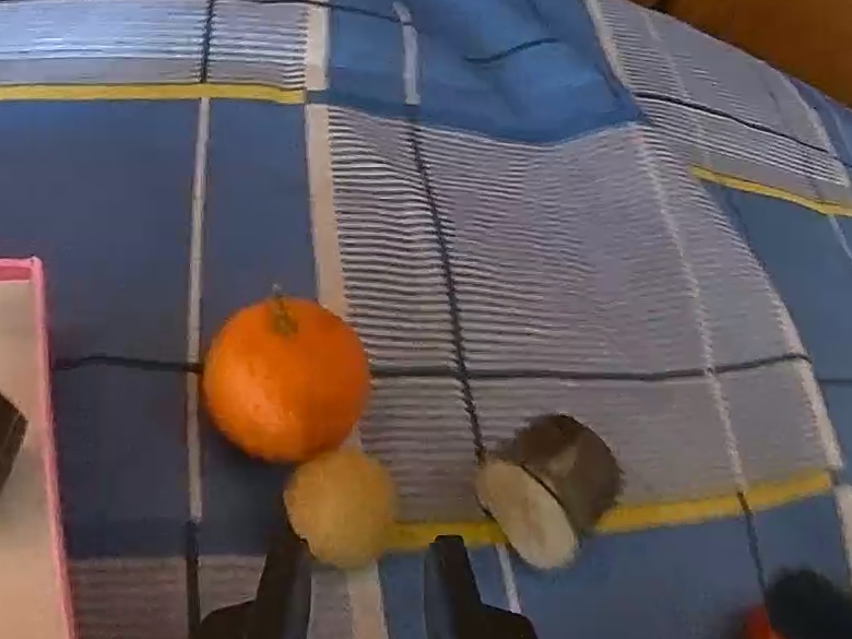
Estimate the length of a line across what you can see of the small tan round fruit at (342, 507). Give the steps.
Physical span ≈ 2.7 cm
Opposite edges: (318, 455), (369, 562)
Apparent span = √((369 - 318)² + (562 - 455)²) = 119 px
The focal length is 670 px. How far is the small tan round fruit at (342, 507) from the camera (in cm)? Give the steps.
Distance = focal length × physical span / apparent span = 670 × 2.7 / 119 = 15.2 cm
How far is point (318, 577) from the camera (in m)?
0.15
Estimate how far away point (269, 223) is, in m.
0.20
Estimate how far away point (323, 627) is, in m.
0.15
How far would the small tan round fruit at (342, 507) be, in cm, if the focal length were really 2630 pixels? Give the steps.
Distance = focal length × physical span / apparent span = 2630 × 2.7 / 119 = 59.7 cm
